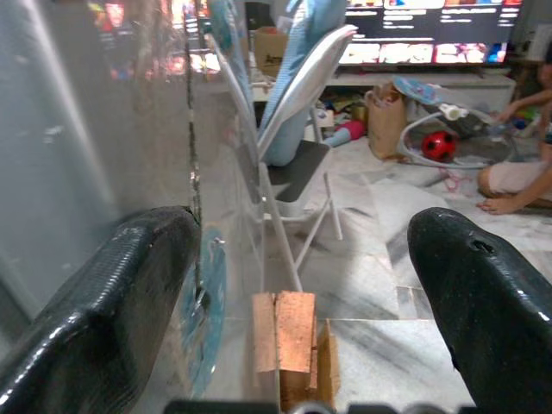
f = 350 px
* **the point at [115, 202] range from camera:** 8.6 centimeters
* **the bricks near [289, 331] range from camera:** 81.1 centimeters
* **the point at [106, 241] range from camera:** 7.2 centimeters
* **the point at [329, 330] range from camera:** 95.1 centimeters
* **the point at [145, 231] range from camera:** 7.5 centimeters
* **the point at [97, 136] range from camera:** 8.3 centimeters
